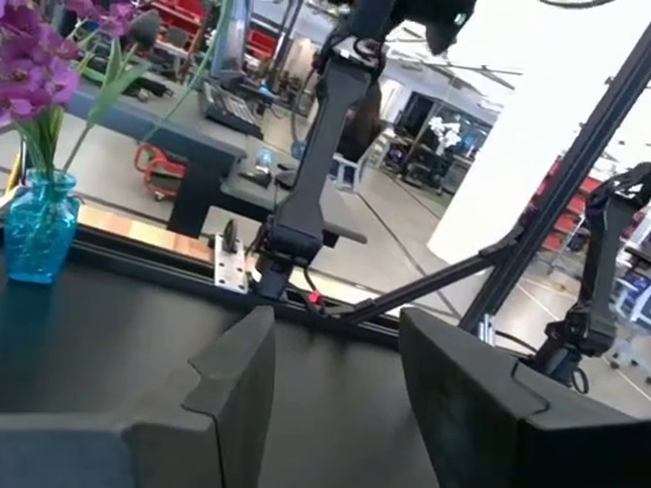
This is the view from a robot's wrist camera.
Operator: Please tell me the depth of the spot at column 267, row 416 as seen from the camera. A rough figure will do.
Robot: about 9 cm
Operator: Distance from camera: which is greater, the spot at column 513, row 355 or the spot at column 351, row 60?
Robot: the spot at column 513, row 355
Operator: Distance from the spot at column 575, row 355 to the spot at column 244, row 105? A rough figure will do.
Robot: about 102 cm
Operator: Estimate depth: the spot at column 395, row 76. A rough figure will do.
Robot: about 522 cm
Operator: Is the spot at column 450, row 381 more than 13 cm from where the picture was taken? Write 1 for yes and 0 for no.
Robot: 0
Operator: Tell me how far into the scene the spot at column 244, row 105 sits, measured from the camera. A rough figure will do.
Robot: about 126 cm
